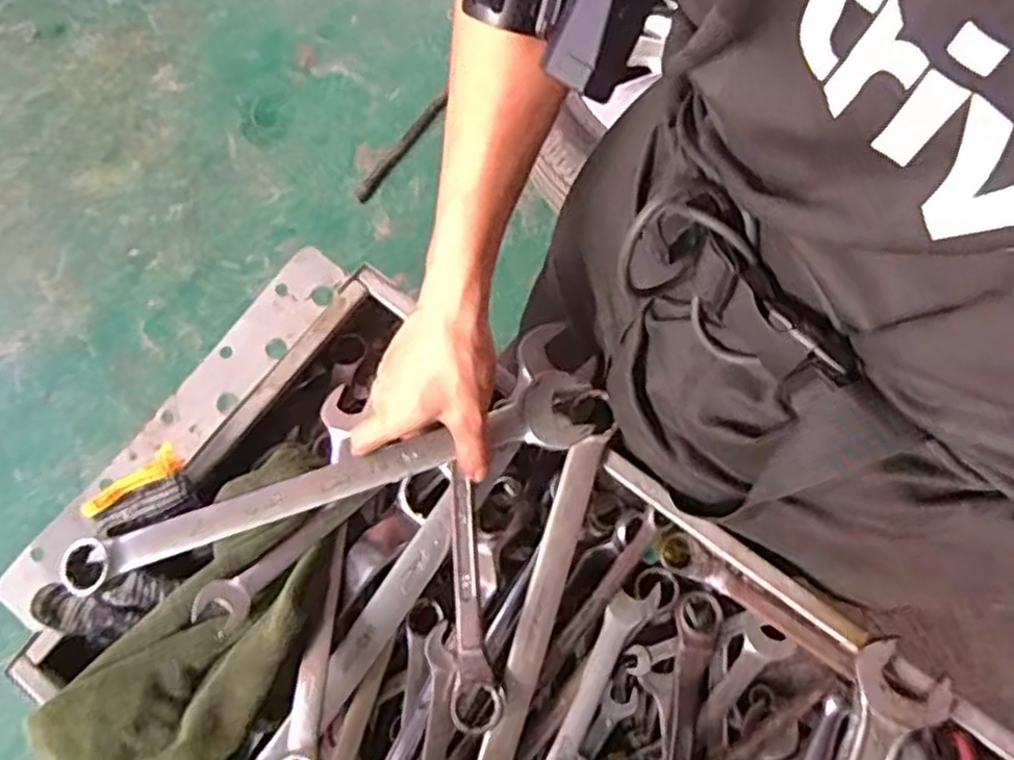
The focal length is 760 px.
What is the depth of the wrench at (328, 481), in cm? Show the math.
Edges: (64, 553), (588, 392)
Physical span across the line of sight ≈ 35.1 cm
Apparent span = √((588 − 64)² + (553 − 392)²) = 548 px
Distance from the camera = focal length × physical span ÷ apparent span = 760 × 35.1 ÷ 548 = 48.7 cm
